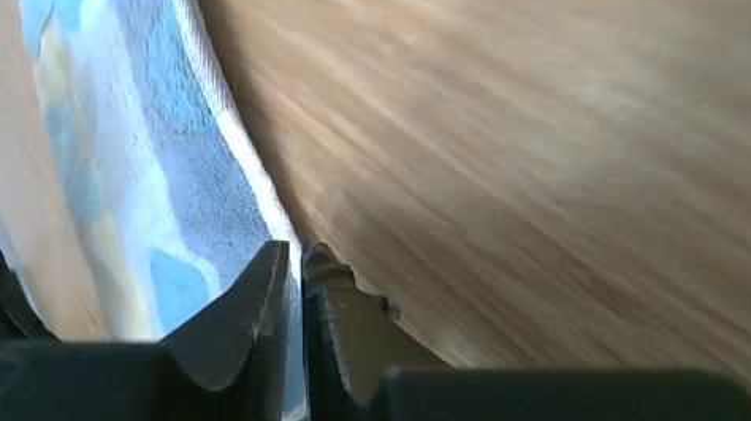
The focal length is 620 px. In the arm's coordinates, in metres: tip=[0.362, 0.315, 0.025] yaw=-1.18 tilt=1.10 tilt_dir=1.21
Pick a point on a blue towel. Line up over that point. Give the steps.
Blue towel: at (173, 206)
Spot straight below the gripper: (335, 248)
Error right in the image ≈ -0.071 m
Error up in the image ≈ -0.002 m
Image right, in the arm's axes = (cos(yaw), sin(yaw)) = (cos(-1.18), sin(-1.18)) = (0.381, -0.925)
Image up, in the arm's axes = (-sin(yaw), cos(yaw)) = (0.925, 0.381)
Move = error right * image right + error up * image up = -0.071 * (0.381, -0.925) + (-0.002) * (0.925, 0.381) = (-0.029, 0.065) m
New position = tip + move = (0.362, 0.315) + (-0.029, 0.065) = (0.333, 0.380) m
Length of the move = sqrt((-0.029)^2 + 0.065^2) = 0.071 m
Lined up already (within 0.02 m)? 0.071 >= 0.02, so no
